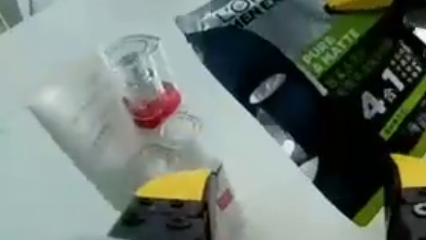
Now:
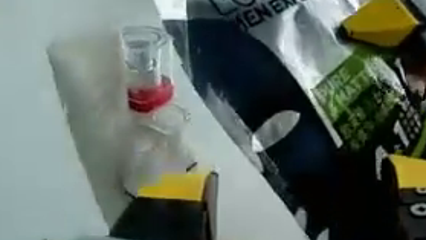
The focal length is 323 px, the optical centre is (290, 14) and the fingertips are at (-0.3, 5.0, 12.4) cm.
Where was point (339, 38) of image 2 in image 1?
[329, 14]
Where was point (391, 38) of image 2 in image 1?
[381, 1]
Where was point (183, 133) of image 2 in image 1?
[197, 144]
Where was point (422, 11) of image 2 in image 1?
out of view
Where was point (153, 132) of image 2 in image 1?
[163, 149]
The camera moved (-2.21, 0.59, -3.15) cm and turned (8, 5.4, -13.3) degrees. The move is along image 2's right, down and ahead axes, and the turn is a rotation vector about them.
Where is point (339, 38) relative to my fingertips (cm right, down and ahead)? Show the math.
In image 1: (329, 14)
Lens distortion: small
Without the rotation = (329, 14) rotated by (-8, -5.4, 13.3) degrees = (293, 64)
Shift in x = 293 - 339 = -46 px
Pixels from centre = 293 - 290 = 3 px
Depth = (focal length * move right - pixels from centre * move ahead) / shift = (323 * (-2.21) - 3 * (-3.15)) / (-46) = (-713.83 - (-9.45)) / (-46) = -704.38 / (-46) = 15.3 cm
Right of the camera = (x - centre x) * depth / focal length = (339 - 290) * 15.3 / 323 = 2.3 cm
Down from the camera = (y - centre y) * depth / focal length = (38 - 14) * 15.3 / 323 = 1.1 cm
From the fingertips = (right, down, depth) - fingertips = (2.3, 1.1, 15.3) - (-0.3, 5.0, 12.4) = (2.6, -3.9, 2.9) cm
Between the fingers? no
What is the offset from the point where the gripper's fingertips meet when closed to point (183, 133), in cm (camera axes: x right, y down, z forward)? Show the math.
In image 1: (197, 144)
Lens distortion: noticeable, but triangulation still works here
Without the rotation = (197, 144) rotated by (-8, -5.4, 13.3) degrees = (119, 174)
Shift in x = 119 - 183 = -64 px
Pixels from centre = 119 - 290 = -171 px
Depth = (focal length * move right - pixels from centre * move ahead) / shift = (323 * (-2.21) - (-171) * (-3.15)) / (-64) = (-713.83 - 538.65) / (-64) = -1252.48 / (-64) = 19.6 cm
Right of the camera: about -7.1 cm
Down from the camera: about 7.9 cm
From the fingertips = (right, down, depth) - fingertips = (-7.1, 7.9, 19.6) - (-0.3, 5.0, 12.4) = (-6.8, 2.9, 7.2) cm
Between the fingers? no
